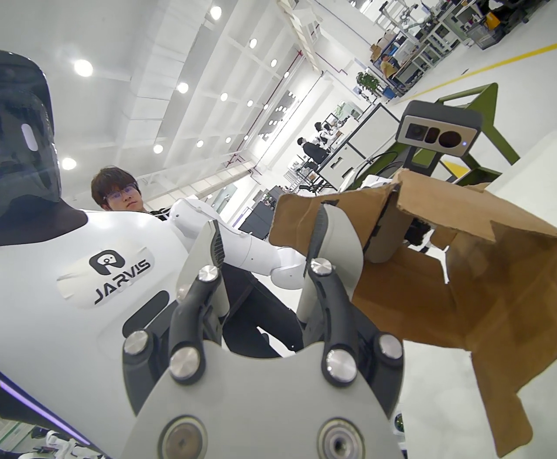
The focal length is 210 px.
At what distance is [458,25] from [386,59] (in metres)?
1.859

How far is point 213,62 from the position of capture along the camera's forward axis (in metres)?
3.963

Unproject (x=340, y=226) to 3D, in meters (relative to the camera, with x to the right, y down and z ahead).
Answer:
(0.034, 0.004, 0.101)

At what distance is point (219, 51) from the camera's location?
12.838 ft

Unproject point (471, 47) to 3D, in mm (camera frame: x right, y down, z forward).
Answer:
(3335, -2807, 2992)

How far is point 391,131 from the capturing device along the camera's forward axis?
149.5 cm

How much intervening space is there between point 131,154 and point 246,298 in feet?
13.389

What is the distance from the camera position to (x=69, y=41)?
7.183 feet

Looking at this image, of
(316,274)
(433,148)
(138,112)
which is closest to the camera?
(316,274)

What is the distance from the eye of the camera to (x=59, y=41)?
6.873 ft

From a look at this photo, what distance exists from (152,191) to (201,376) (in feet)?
17.128

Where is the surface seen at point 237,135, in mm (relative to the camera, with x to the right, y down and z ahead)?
(-954, -2430, 6122)

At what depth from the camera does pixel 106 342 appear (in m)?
0.206

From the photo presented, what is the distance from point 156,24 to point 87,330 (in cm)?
406.6

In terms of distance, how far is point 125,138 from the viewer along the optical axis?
344.1 centimetres

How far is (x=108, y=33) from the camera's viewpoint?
248.2cm

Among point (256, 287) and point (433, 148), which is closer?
point (433, 148)

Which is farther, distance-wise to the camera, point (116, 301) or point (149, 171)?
point (149, 171)

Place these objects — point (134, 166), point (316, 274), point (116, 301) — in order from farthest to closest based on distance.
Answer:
point (134, 166) → point (116, 301) → point (316, 274)

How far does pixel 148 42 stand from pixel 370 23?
15.654 ft

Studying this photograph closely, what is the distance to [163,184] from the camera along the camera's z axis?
187.78 inches

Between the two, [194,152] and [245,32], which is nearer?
[245,32]

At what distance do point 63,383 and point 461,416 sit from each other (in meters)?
0.502
